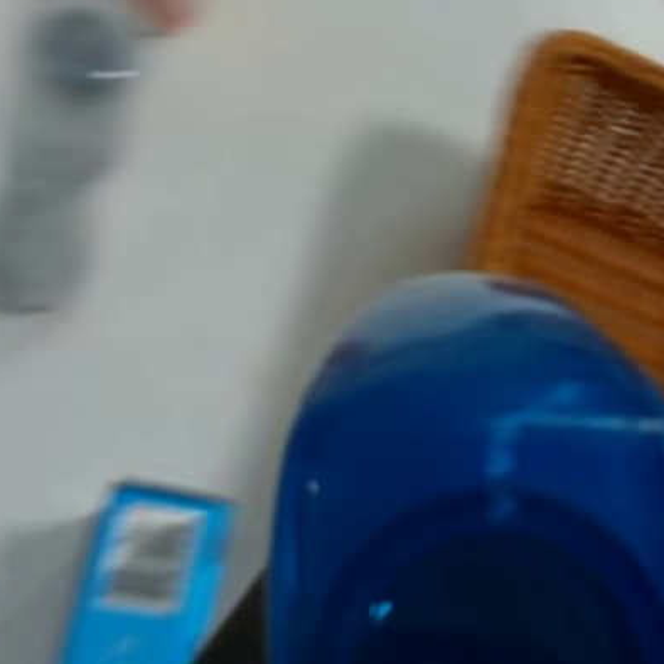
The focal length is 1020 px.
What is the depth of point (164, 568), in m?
0.358
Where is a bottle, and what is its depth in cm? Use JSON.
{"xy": [80, 58], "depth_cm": 32.3}
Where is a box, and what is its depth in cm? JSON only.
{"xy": [155, 563], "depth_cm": 35.7}
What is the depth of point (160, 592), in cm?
35.4
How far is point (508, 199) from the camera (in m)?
0.437
